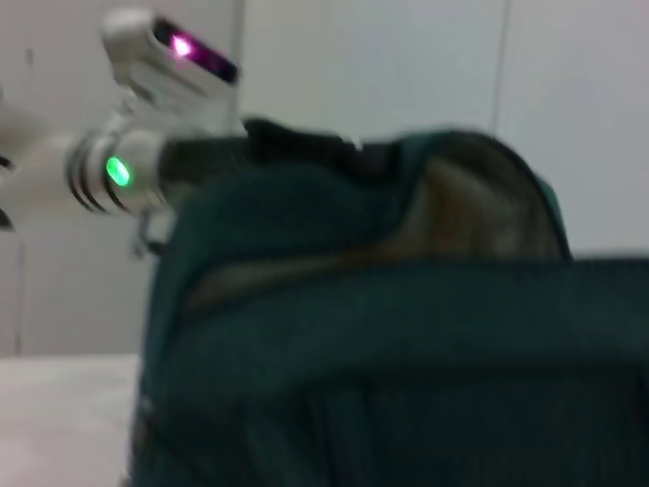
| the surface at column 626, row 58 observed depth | 61.2cm |
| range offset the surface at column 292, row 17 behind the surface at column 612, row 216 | 50.8cm |
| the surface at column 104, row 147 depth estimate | 47.6cm |
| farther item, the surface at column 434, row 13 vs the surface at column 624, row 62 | the surface at column 434, row 13 |
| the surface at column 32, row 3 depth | 120.0cm |
